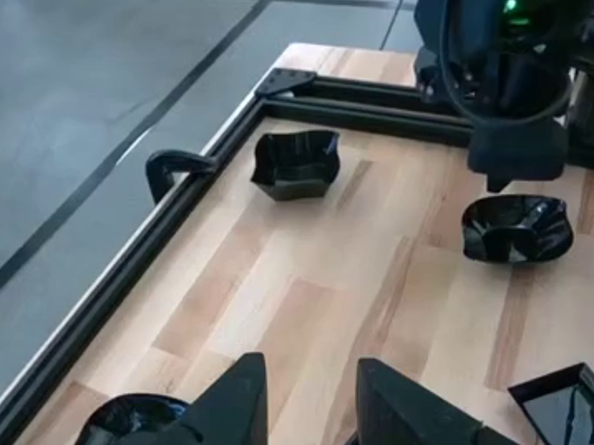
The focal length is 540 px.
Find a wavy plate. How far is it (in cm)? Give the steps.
Location: (296, 161)
Edge pixels: (256, 165), (339, 165)
Size in pixels = 339 - 256 = 83 px
True size ~ 8.6 cm
Distance = focal length * true size / size in pixels = 540 * 8.6 / 83 = 56.0 cm
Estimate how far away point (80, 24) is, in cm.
302.2
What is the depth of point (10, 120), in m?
2.441
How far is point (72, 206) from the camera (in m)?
1.976
